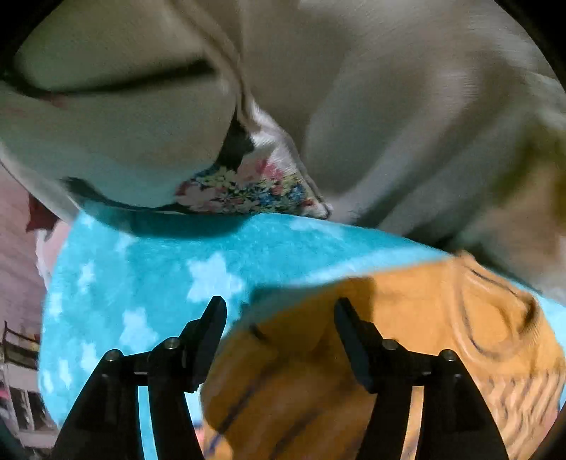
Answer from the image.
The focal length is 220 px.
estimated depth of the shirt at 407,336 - 0.129 m
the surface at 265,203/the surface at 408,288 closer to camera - the surface at 408,288
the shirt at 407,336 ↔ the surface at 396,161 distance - 0.133 m
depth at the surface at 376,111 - 0.112 m
